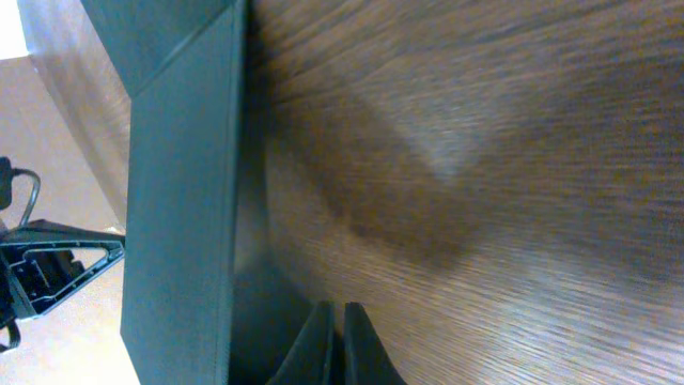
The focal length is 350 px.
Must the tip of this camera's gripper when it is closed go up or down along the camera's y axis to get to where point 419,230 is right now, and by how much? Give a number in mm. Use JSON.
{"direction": "up", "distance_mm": 24}

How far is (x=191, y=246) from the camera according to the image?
144mm

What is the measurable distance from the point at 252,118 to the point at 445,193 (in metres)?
0.088

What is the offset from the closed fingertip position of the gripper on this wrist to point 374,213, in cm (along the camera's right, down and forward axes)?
(1.1, -2.8, 1.5)

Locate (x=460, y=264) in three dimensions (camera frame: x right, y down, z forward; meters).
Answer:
(0.032, 0.020, 0.093)

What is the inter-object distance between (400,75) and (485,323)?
7.0 cm

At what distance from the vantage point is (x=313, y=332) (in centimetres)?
7.4

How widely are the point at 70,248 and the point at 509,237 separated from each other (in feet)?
1.034

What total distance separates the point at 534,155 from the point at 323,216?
0.081 meters

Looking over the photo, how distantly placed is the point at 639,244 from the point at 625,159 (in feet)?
0.052

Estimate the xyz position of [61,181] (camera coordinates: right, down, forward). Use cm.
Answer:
(-61.1, -2.2, 75.6)

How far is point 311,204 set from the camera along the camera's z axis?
0.445ft

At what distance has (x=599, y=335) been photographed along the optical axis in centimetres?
7.2

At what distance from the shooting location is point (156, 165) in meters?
0.196

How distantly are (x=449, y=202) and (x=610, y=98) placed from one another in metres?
0.040

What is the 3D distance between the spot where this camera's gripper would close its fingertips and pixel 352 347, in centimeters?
2.7

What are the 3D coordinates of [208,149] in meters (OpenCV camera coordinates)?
(-0.050, -0.016, 0.133)

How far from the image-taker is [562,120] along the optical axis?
6.1 cm

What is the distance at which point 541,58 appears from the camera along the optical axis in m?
0.059

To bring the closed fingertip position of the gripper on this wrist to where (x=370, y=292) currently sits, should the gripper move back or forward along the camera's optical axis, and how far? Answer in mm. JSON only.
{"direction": "forward", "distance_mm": 37}

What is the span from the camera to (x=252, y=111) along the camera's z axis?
0.139m

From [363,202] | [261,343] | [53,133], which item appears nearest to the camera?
[363,202]

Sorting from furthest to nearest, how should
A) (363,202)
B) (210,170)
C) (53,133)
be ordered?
1. (53,133)
2. (210,170)
3. (363,202)

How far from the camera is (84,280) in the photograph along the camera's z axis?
272mm

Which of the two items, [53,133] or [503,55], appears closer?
[503,55]

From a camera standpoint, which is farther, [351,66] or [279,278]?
[279,278]
